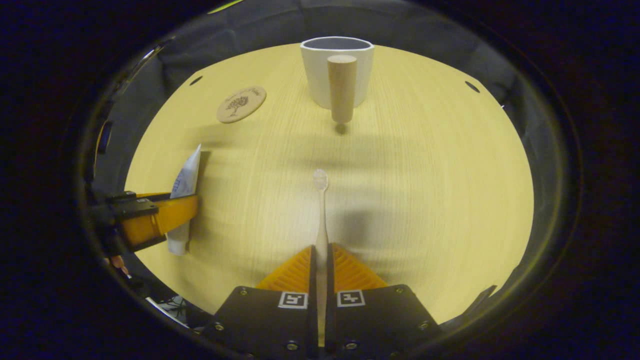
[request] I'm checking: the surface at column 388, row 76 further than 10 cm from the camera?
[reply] yes
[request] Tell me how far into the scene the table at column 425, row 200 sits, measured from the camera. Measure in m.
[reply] 0.142
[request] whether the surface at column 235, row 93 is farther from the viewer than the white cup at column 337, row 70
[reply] yes
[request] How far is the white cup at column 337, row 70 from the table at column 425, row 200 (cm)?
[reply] 15.8
